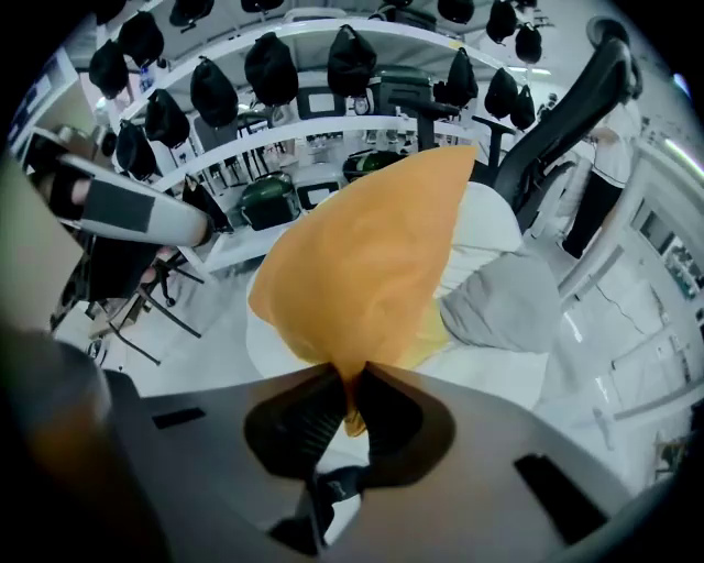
In this image, the depth of the surface at (284, 177) is roughly 783 mm.
Along the camera's viewing axis, the surface at (490, 279) is 342 mm out.
The surface at (503, 353) appears at a camera distance of 284 mm.
The depth offset of the surface at (238, 221) relative to the surface at (263, 196) is 136 mm.
The z-distance from the camera to the surface at (206, 274) is 798 mm.
